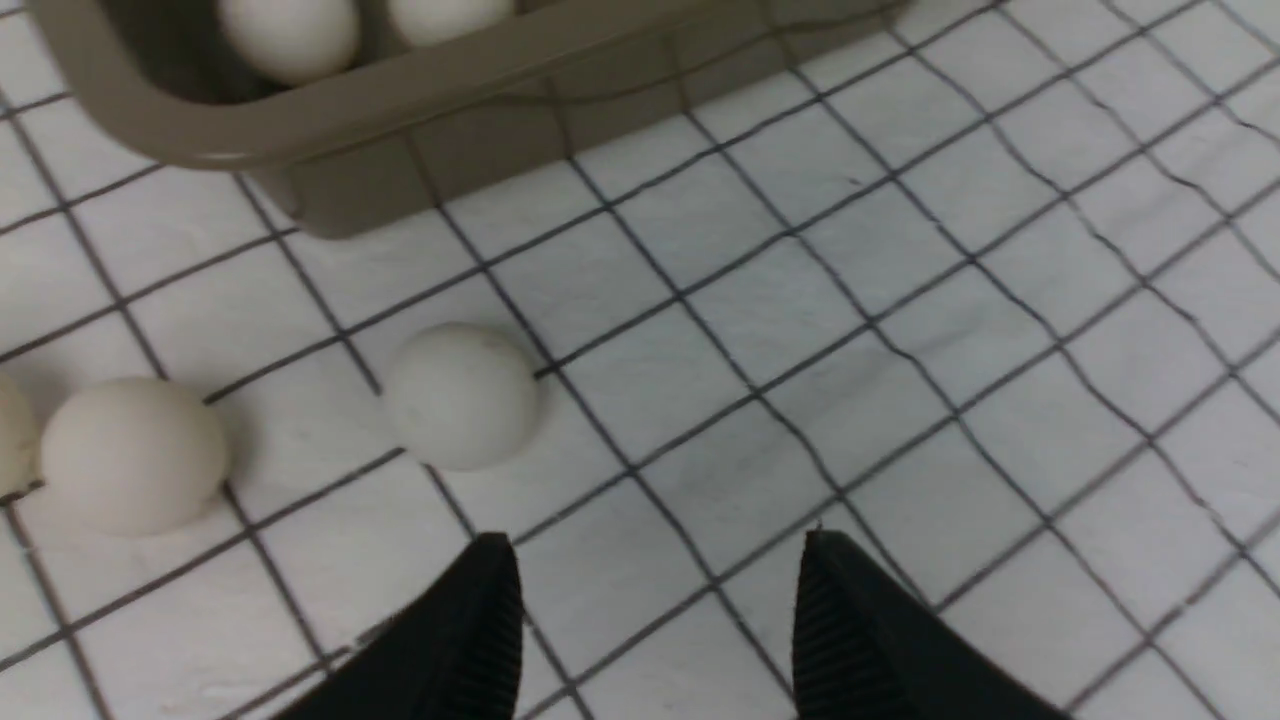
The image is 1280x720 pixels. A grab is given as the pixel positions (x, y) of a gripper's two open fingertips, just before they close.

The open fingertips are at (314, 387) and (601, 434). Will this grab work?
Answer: Yes

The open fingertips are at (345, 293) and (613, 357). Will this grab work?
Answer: No

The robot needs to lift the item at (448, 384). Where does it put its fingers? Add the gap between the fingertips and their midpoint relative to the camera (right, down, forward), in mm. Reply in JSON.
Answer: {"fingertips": [[346, 420], [571, 396]], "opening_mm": 65, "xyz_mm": [-53, 11, 264]}

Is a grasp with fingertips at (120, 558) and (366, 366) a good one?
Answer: No

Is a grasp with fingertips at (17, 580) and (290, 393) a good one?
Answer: Yes

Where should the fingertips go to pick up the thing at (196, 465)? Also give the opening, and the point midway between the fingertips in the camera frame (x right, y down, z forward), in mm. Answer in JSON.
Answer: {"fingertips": [[48, 553], [250, 397]], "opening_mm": 62, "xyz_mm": [-131, 27, 243]}

